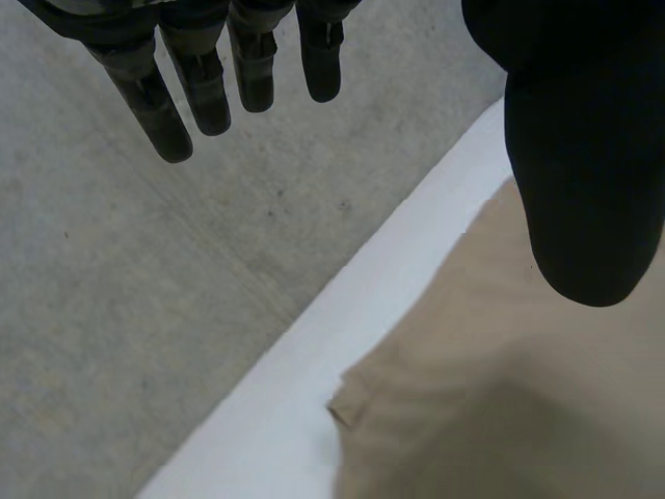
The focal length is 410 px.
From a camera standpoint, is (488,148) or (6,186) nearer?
(6,186)

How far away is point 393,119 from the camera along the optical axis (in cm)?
79.1

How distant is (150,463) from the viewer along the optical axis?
0.560m

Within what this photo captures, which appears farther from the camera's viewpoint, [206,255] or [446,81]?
[446,81]

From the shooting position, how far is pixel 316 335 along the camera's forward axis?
1.918ft

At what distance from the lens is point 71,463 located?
0.523m

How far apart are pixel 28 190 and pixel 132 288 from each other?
0.181m

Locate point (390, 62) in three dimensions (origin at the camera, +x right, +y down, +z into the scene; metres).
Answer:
(0.112, -0.375, 0.800)

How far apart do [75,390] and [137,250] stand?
0.657ft

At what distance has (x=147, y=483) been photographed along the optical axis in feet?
1.821

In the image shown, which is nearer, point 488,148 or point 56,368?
point 56,368

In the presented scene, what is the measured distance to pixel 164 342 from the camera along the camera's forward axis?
583 mm

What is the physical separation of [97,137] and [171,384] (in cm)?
36.5

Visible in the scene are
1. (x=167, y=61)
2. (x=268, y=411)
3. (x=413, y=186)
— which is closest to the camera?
(x=268, y=411)

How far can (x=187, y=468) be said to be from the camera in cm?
51.8

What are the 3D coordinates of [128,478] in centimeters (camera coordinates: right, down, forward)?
(-27.8, 30.6, 54.8)

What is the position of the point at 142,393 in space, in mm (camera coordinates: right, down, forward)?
(-266, 196, 565)

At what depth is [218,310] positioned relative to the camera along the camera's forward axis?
0.619 metres

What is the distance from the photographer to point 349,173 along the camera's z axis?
2.424 feet

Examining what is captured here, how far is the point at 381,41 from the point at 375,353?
677mm

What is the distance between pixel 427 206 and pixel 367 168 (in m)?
0.144

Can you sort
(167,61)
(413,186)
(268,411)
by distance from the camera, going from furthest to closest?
1. (413,186)
2. (167,61)
3. (268,411)

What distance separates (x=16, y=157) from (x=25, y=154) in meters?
0.011
